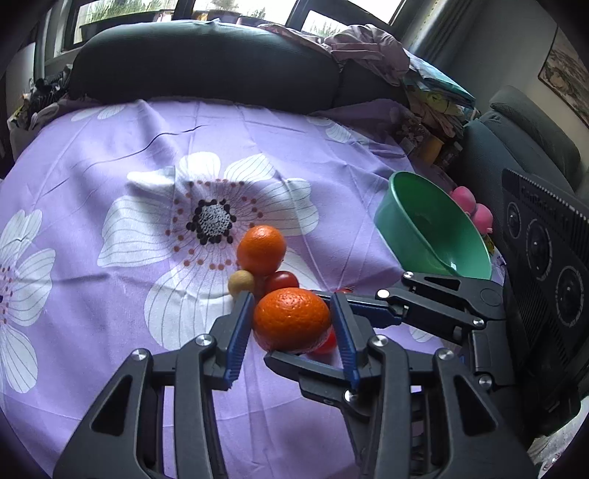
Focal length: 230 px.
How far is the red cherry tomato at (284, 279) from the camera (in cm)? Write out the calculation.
Real size ≈ 2.8 cm
Edge pixels: (264, 284), (296, 277)
Size in the image = sqrt((296 - 264)^2 + (284 - 277)^2) = 33 px
Depth = focal length * real size / size in the image = 230 * 2.8 / 33 = 19.5 cm
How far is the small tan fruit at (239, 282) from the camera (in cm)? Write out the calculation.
Real size ≈ 2.3 cm
Edge pixels: (227, 286), (254, 279)
Size in the image = sqrt((254 - 227)^2 + (286 - 279)^2) = 28 px
Depth = focal length * real size / size in the image = 230 * 2.3 / 28 = 18.9 cm
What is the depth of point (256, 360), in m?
0.15
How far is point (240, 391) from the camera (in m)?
0.13
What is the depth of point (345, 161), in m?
0.41
